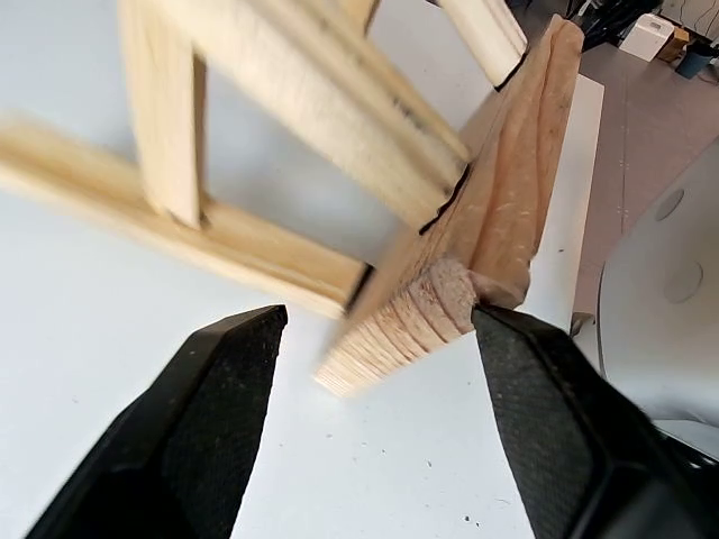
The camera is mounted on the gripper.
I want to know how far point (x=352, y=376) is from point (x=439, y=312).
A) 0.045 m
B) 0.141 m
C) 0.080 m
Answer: C)
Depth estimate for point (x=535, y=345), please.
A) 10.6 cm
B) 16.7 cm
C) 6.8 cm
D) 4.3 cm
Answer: C)
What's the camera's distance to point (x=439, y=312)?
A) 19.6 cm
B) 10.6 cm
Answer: B)
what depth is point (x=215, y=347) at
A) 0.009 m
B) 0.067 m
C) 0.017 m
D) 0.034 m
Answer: B)
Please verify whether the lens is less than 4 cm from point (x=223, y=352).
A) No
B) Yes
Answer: A)
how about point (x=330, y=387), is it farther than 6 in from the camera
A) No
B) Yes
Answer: B)
